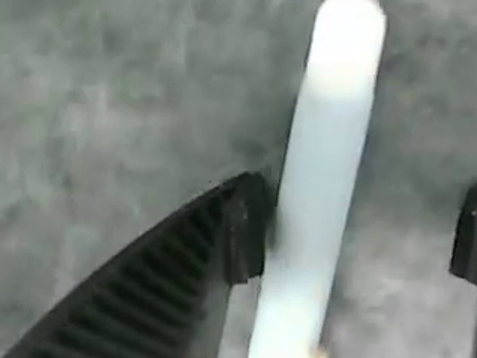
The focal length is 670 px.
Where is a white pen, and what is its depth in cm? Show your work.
Position in the image: (332, 132)
Opposite edges: (275, 215), (344, 227)
Apparent size = sqrt((344 - 275)**2 + (227 - 215)**2) = 70 px
Physical size ~ 1.3 cm
Distance = focal length * physical size / apparent size = 670 * 1.3 / 70 = 12.4 cm
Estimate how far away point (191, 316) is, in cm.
9.4
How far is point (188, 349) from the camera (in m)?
0.089
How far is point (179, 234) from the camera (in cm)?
10.8
